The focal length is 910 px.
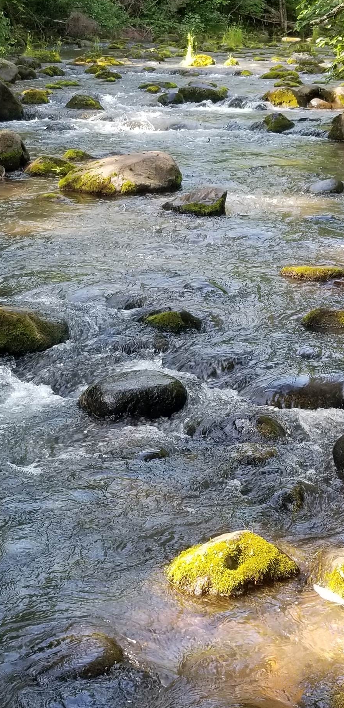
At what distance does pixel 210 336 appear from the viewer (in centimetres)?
790

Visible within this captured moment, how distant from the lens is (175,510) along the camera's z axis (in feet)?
17.7

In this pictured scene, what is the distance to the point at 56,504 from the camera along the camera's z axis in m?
5.45

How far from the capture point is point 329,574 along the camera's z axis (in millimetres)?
4655

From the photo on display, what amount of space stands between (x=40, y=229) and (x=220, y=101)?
1158cm

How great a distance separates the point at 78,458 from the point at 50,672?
6.81 feet

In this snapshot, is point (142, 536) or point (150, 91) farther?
point (150, 91)

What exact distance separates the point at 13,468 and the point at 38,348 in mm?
1850

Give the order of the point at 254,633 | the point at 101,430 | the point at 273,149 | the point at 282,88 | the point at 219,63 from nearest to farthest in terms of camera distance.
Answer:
the point at 254,633 → the point at 101,430 → the point at 273,149 → the point at 282,88 → the point at 219,63

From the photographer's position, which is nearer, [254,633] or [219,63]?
[254,633]

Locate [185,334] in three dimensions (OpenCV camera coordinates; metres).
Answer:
(0.11, -0.17, 7.92)

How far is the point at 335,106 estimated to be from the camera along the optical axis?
2013 centimetres

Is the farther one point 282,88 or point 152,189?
point 282,88

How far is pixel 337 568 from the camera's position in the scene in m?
4.65

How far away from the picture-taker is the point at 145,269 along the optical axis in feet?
31.3

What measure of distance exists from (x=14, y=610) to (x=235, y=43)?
3294 centimetres

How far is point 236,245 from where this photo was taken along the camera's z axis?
34.4ft

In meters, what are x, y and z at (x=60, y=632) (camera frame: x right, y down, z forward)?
(-0.54, 1.34, 4.32)

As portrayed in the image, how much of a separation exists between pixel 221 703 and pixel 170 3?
37.2 metres

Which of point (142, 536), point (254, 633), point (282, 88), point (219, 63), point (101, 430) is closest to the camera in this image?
point (254, 633)

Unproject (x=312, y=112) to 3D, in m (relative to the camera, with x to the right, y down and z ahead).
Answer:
(3.00, -5.17, 19.67)

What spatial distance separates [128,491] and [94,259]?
4.67m

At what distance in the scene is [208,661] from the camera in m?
4.12
